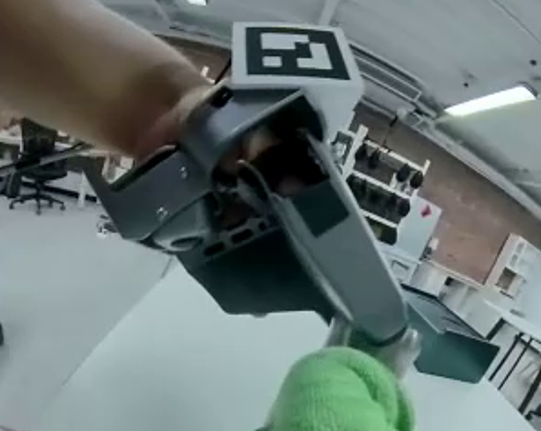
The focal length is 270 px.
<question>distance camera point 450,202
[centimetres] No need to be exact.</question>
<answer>409 cm</answer>
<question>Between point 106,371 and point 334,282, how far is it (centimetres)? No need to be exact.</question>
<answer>23 cm</answer>
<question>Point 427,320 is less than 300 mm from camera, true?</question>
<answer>No</answer>
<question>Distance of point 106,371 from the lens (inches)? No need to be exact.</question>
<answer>8 in</answer>
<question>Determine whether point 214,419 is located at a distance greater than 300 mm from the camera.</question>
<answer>No</answer>
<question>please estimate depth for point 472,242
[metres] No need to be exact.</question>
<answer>4.15 m</answer>
